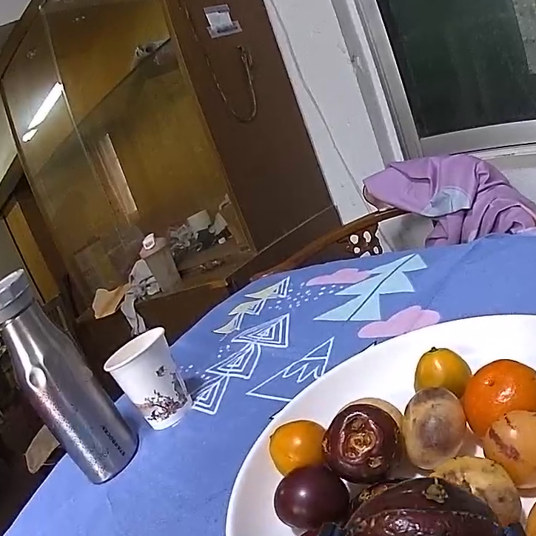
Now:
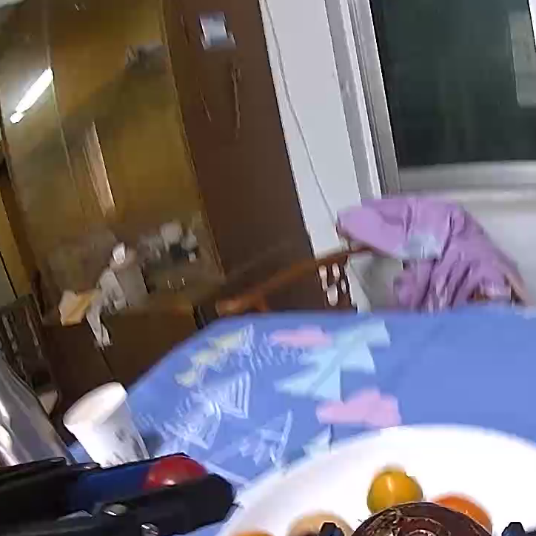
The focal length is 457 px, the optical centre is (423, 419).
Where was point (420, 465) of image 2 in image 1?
[467, 351]
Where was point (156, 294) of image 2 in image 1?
[189, 277]
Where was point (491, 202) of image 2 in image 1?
[514, 157]
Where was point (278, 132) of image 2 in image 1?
[296, 111]
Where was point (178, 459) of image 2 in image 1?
moved
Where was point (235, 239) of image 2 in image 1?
[264, 215]
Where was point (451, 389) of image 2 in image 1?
[492, 296]
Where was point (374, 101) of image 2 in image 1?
[387, 74]
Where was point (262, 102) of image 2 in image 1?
[276, 84]
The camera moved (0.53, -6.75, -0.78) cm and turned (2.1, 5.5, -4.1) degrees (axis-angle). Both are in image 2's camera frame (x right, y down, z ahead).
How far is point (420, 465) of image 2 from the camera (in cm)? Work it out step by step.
Same point in image 1: (467, 351)
Lens distortion: small
Corrected for the turn = (467, 351) rotated by (-2.1, -5.5, 4.1) degrees = (427, 370)
Shift in y = 370 - 465 = -95 px
Pixels from centre = 370 - 419 = -49 px
Depth = (focal length × move down - pixels from centre × move ahead) / shift = (457 × (-6.75) - (-49) × (-0.78)) / (-95) = (-3084.75 - 38.22) / (-95) = -3122.97 / (-95) = 32.9 cm
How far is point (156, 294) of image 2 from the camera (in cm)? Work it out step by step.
Same point in image 1: (189, 277)
Lens distortion: too large to triangulate
Depth ≈ 113.8 cm
